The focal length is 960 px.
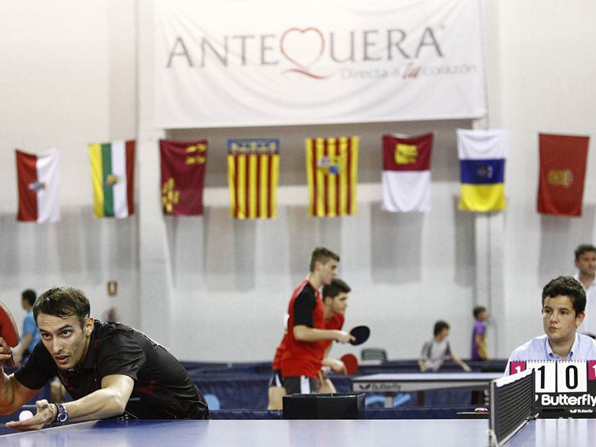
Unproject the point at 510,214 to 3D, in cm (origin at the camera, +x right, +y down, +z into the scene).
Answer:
(324, -14, 1470)

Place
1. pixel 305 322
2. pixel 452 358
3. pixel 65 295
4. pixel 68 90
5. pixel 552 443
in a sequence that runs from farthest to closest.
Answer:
pixel 68 90 > pixel 452 358 > pixel 305 322 > pixel 65 295 > pixel 552 443

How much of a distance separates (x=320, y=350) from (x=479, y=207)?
701 cm

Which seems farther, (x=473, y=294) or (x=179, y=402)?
(x=473, y=294)

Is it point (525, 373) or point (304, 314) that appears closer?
point (525, 373)

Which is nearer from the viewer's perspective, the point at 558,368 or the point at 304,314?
the point at 558,368

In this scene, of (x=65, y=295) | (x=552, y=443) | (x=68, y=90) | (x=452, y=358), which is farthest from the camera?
(x=68, y=90)

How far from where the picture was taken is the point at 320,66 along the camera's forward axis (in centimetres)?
1444

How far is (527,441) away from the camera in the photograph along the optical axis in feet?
10.0

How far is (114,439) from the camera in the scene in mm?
3138

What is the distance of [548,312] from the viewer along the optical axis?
4.79 metres

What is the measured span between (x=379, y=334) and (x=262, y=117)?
12.5 feet

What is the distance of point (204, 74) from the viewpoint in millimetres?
14427

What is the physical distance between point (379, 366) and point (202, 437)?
8.98m

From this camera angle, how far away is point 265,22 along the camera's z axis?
14.6 m

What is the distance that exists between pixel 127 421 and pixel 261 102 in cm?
1091

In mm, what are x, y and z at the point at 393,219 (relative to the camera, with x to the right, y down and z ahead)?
(1472, -62, 14890)

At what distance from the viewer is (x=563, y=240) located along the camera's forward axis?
14.6 metres

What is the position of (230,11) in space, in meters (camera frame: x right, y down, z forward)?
(-1.02, -3.23, 14.61)

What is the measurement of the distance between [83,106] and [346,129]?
4.27 meters

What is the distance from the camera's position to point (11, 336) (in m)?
3.82

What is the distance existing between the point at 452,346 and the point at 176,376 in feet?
36.3

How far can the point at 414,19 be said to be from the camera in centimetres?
1422
